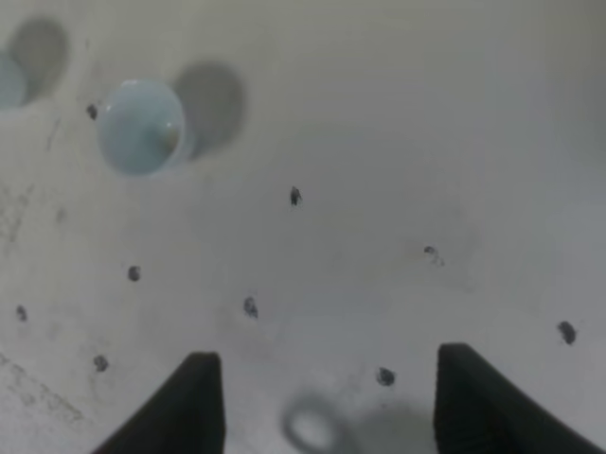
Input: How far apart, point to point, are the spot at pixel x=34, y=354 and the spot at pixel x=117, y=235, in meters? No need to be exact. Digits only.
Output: 0.10
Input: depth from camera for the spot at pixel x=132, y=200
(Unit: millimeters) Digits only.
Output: 359
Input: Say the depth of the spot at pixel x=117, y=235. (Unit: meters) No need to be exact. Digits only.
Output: 0.36
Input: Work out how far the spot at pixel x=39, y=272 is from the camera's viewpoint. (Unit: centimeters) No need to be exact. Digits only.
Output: 38
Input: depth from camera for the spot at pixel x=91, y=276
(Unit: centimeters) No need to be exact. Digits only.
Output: 37
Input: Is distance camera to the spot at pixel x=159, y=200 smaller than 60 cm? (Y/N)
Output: Y
